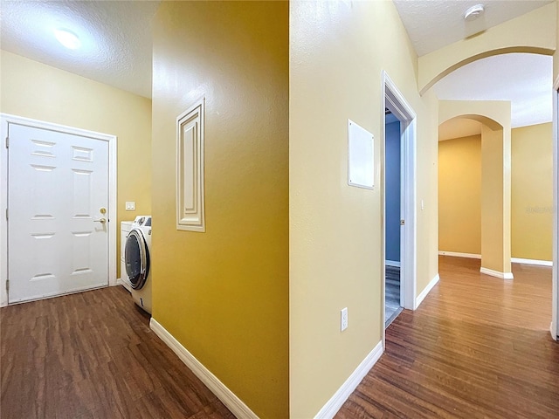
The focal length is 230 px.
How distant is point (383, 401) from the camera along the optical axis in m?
1.18

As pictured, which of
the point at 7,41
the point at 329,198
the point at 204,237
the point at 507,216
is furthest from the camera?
the point at 507,216

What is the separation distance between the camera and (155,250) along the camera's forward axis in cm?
191

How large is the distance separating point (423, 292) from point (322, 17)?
2.78 meters

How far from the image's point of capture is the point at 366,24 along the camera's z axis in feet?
4.71

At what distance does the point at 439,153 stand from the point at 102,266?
6675 millimetres

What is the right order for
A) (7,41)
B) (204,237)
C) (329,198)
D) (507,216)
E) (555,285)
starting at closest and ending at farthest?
(329,198) → (204,237) → (555,285) → (7,41) → (507,216)

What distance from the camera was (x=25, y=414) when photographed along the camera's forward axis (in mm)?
1128

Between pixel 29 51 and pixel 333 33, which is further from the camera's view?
pixel 29 51

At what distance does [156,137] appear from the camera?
6.37 feet

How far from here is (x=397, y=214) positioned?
13.3 feet

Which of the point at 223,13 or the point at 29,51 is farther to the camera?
the point at 29,51

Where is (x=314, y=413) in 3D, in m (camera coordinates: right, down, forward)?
(0.15, 0.89, 1.00)

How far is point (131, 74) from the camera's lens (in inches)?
108

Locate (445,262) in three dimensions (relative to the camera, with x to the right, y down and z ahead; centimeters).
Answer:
(324, 103, 446)

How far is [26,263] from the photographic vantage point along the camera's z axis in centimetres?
245

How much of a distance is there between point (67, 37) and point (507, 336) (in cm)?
458

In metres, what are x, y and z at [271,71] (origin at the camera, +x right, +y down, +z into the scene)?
(-0.03, -0.57, 0.95)

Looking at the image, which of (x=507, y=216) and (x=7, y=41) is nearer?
(x=7, y=41)

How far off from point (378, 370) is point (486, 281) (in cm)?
284

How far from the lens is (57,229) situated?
2.62m

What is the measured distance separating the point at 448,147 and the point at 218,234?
585cm

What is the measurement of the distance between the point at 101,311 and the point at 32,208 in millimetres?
1394
